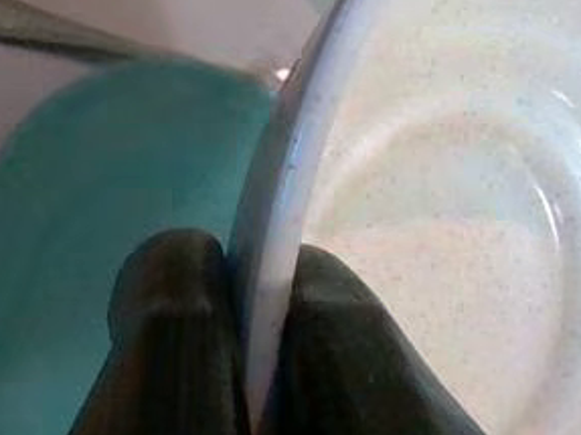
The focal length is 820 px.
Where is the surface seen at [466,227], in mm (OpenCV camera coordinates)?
(31, 2, 152)

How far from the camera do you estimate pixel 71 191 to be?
8.41 inches

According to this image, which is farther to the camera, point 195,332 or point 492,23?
point 492,23

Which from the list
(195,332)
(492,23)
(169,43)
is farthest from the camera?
(169,43)

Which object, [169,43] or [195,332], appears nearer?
[195,332]

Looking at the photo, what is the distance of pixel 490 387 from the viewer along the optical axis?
161 mm

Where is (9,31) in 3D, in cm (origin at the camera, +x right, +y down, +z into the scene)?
(-8.4, -5.6, 23.7)

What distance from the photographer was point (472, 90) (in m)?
0.146

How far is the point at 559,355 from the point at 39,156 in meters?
0.127

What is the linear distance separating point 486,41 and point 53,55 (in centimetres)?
15.4

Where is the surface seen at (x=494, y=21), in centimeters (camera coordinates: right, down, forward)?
(3.3, -3.2, 14.1)

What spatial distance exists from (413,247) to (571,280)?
0.042 metres

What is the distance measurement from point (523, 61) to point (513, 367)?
58 mm

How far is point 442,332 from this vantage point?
0.152 meters

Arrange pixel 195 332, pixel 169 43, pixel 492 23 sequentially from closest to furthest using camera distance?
1. pixel 195 332
2. pixel 492 23
3. pixel 169 43

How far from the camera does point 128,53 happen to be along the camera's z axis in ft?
0.925

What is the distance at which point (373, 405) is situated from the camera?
6.6cm

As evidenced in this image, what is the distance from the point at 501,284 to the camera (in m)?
0.160

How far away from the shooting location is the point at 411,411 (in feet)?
0.215

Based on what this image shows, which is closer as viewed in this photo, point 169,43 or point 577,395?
point 577,395

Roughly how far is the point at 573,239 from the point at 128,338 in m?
0.121

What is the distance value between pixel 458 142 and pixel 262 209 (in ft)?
0.258

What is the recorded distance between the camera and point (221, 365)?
0.217 ft
